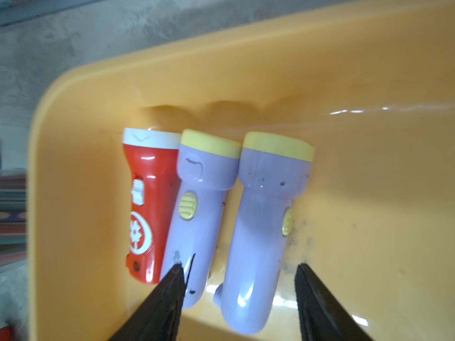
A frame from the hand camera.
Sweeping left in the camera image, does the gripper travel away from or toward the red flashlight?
toward
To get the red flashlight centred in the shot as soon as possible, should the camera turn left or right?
left
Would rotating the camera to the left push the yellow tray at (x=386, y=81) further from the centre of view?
yes
